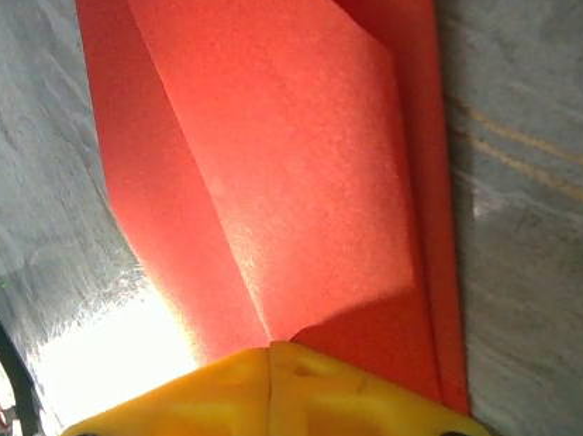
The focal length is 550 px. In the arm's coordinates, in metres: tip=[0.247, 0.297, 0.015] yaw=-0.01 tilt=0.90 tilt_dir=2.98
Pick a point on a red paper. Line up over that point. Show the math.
Red paper: at (278, 109)
Where the gripper would land: (283, 366)
Offset right in the picture ~ 0.003 m
Offset up in the picture ~ 0.046 m
Picture right, in the arm's axes = (cos(yaw), sin(yaw)) = (cos(-0.01), sin(-0.01)) = (1.000, -0.010)
Picture up, in the arm's axes = (-sin(yaw), cos(yaw)) = (0.010, 1.000)
Move = offset right * picture right + offset up * picture up = 0.003 * (1.000, -0.010) + 0.046 * (0.010, 1.000) = (0.003, 0.046) m
New position = tip + move = (0.247, 0.297) + (0.003, 0.046) = (0.250, 0.343) m
Length of the move = sqrt(0.003**2 + 0.046**2) = 0.046 m
Lined up to begin with (within 0.02 m)? 0.046 >= 0.02, so no
